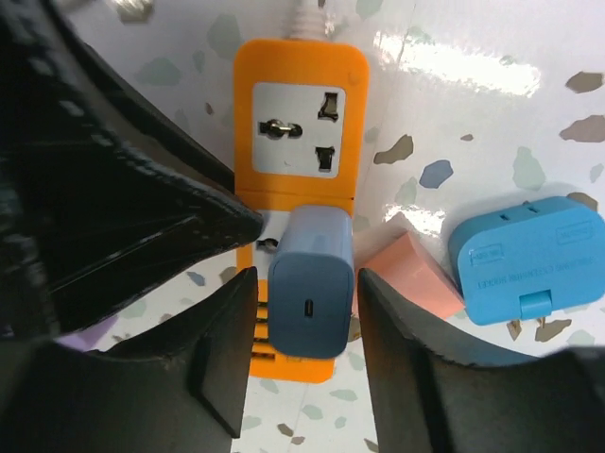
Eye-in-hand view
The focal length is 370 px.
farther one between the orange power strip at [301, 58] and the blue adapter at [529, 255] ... The blue adapter.
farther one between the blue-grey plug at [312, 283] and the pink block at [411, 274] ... The pink block.
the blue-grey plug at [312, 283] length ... 56 mm.
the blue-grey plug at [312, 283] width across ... 27 mm.
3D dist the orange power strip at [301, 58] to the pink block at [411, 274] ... 100 mm.
